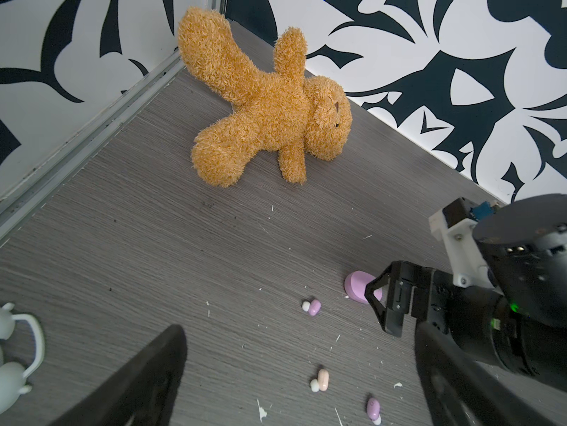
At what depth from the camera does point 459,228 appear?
238mm

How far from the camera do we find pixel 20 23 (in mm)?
259

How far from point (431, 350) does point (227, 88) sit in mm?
342

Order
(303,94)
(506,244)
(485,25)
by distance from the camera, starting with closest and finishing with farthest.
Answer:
(506,244)
(303,94)
(485,25)

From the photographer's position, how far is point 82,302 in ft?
0.902

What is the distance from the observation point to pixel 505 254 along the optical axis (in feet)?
0.432

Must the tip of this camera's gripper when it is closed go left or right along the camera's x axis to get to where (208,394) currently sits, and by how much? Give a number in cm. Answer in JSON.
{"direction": "left", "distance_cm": 8.8}

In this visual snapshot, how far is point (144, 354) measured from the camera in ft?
0.264

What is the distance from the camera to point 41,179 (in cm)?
34.4

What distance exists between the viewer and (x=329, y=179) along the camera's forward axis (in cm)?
46.7

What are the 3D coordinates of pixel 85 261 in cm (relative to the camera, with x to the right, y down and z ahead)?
(-22.5, 5.1, 29.0)

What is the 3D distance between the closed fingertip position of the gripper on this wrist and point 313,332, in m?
0.272

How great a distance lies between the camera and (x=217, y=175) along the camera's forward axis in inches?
12.35

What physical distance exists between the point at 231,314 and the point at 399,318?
0.201 meters

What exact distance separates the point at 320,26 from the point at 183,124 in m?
0.390

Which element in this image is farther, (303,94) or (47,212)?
(303,94)

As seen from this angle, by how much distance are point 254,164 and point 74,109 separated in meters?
0.271

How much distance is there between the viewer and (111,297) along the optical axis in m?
0.285

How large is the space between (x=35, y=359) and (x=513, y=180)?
3.398 feet

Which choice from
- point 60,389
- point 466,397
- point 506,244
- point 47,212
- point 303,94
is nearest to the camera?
point 466,397

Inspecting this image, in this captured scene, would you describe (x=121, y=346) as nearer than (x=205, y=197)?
Yes

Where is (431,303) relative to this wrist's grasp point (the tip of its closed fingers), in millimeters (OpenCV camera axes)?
(129, 29, 115)

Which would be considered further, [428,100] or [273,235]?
[428,100]

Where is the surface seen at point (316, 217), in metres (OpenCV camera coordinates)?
(0.062, 0.007, 0.420)

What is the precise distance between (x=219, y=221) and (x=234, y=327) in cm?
13.7

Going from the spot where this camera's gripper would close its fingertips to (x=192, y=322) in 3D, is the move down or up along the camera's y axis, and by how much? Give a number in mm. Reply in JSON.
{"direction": "down", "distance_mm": 76}

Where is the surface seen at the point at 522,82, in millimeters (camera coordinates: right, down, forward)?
(531, -269, 482)
